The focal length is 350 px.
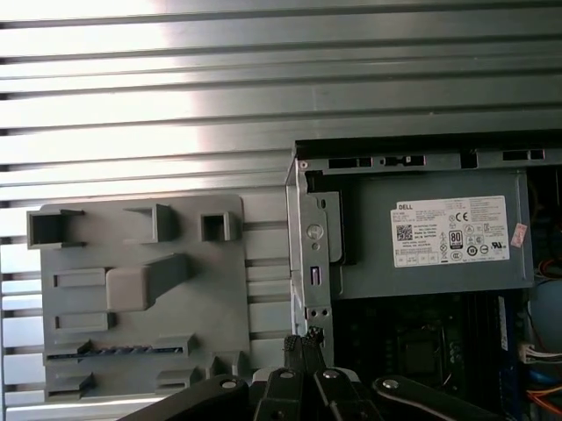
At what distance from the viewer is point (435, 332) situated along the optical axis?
0.362 meters

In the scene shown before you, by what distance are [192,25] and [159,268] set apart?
0.912 feet

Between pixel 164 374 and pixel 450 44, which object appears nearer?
pixel 164 374

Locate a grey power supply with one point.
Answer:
(430,246)

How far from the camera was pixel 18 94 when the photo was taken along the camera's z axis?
0.383m

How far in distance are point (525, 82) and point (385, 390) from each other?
431 millimetres

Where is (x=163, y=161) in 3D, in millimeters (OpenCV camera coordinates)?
(-127, -59, 382)

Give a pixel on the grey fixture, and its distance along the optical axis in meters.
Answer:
(212, 299), 0.372 meters

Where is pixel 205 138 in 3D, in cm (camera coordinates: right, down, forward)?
(-8.1, -8.5, 38.3)

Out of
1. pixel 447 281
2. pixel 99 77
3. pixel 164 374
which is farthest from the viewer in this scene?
pixel 99 77

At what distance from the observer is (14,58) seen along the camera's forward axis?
38.4cm

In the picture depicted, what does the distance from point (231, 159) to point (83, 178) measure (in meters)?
0.164

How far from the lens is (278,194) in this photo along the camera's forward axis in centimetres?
38.2

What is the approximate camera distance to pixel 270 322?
0.378 m

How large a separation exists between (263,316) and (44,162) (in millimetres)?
295

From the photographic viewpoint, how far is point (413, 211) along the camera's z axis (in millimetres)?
226

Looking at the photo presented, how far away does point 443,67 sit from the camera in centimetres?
38.9

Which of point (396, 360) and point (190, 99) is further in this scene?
point (190, 99)

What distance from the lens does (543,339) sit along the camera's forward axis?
1.210 ft
